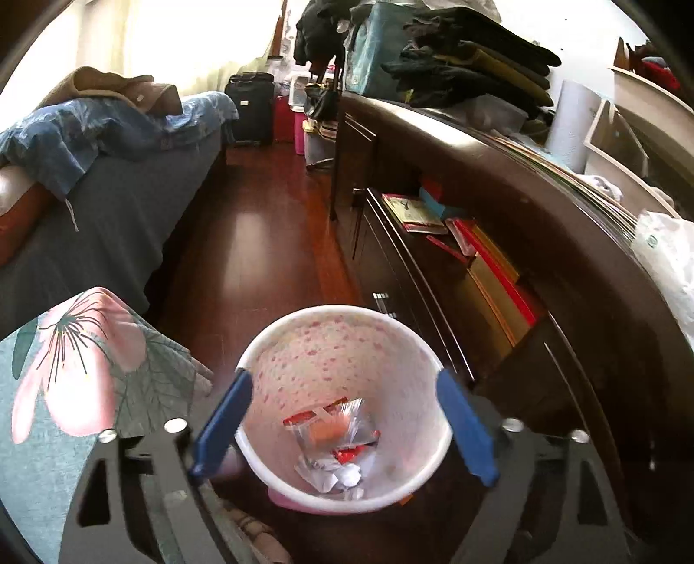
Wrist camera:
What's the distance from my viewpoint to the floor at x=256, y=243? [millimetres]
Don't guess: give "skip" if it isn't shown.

1103 mm.

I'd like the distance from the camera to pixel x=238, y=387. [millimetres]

95 mm.

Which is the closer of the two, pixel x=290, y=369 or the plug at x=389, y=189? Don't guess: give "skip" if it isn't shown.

skip

